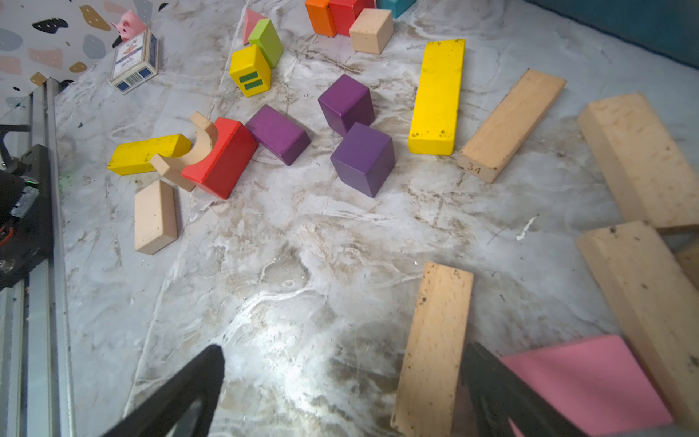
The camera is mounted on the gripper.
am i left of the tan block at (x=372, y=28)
Yes.
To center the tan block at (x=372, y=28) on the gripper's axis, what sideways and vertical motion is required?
2.2 centimeters right, 13.0 centimeters up.
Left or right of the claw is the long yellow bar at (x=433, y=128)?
Right.
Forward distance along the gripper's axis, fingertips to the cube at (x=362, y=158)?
Approx. 9.0 centimeters.
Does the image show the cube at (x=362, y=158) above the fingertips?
Yes.
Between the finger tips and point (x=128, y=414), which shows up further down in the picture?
Point (x=128, y=414).
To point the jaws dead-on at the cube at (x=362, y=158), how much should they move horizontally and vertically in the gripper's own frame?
1.0 centimeters right, 5.0 centimeters up.
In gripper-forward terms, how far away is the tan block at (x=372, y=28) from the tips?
Approx. 19.8 centimeters.
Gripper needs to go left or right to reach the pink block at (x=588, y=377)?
Right.
